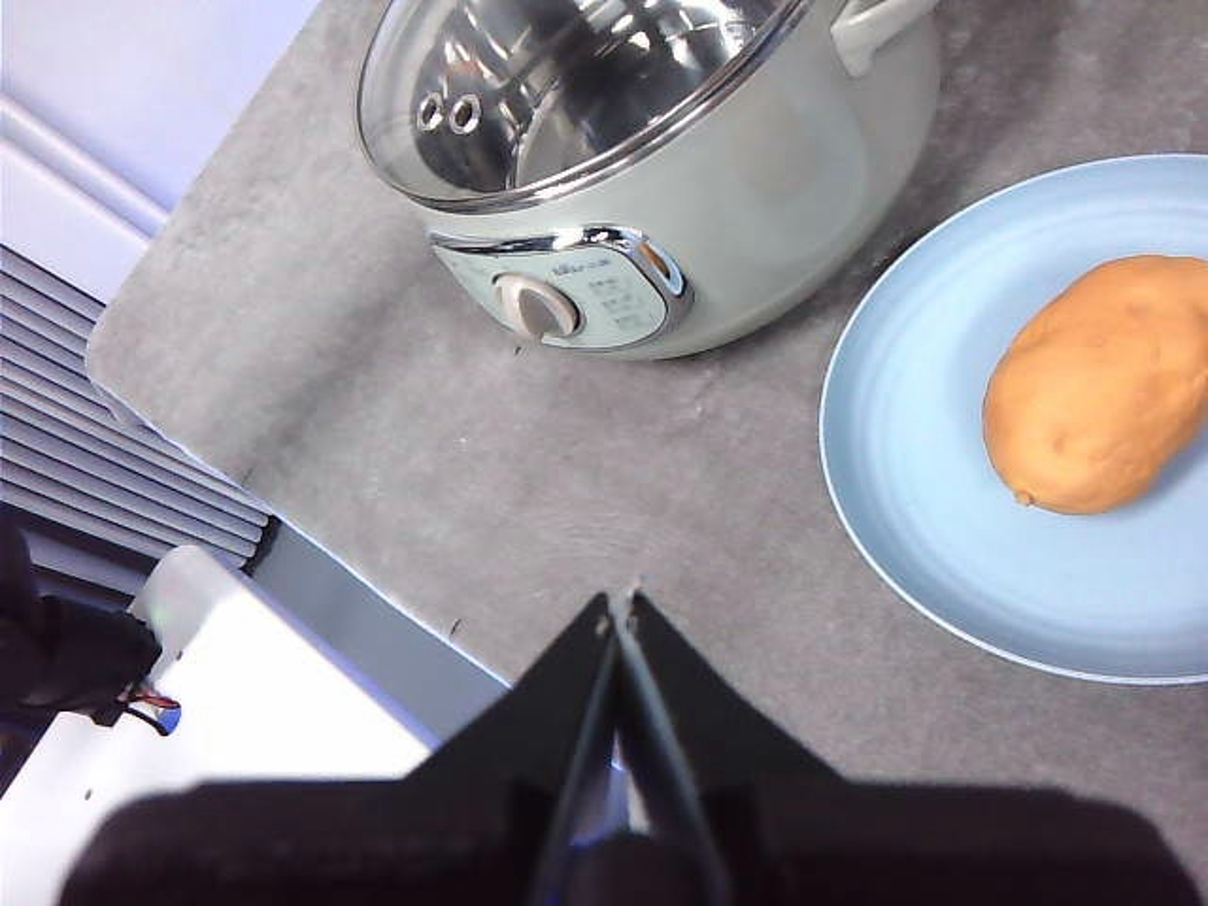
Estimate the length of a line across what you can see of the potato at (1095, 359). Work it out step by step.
True size ~ 8.0 cm
Endpoints: (1095, 268), (1095, 512)
Size in the image = 512 - 268 = 244 px
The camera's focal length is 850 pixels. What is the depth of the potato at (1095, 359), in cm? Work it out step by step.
Distance = focal length * true size / size in the image = 850 * 8.0 / 244 = 27.9 cm
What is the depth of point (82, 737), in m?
0.508
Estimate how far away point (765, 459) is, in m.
0.376
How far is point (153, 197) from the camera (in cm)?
130.6
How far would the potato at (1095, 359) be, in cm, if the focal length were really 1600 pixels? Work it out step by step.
Distance = focal length * true size / size in the image = 1600 * 8.0 / 244 = 52.5 cm
